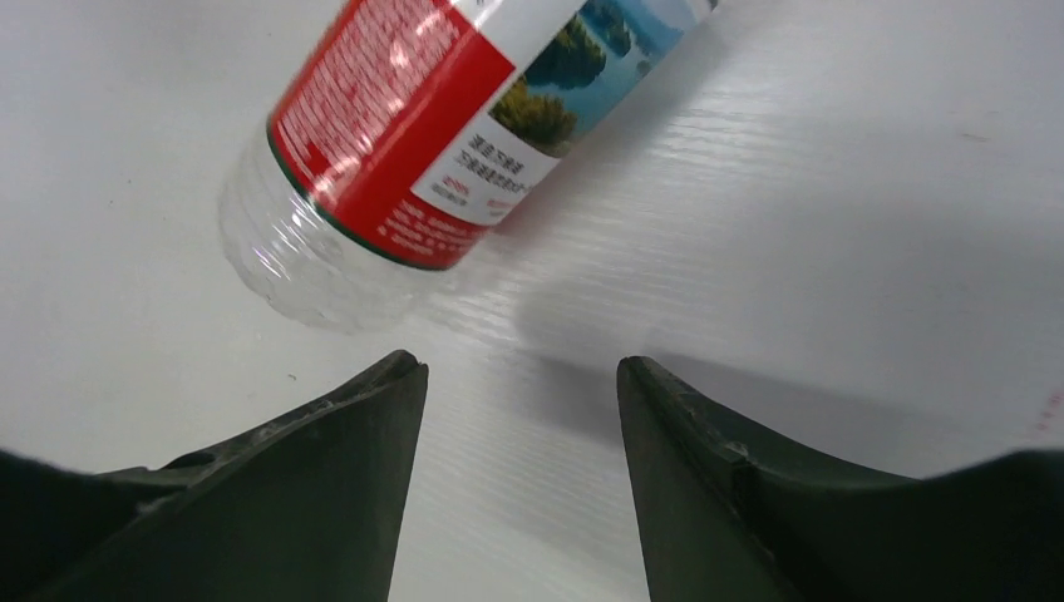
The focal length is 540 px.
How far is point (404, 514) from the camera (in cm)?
21.1
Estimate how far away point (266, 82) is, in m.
0.20
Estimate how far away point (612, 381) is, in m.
0.17
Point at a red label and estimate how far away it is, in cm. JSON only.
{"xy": [404, 72], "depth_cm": 10.4}
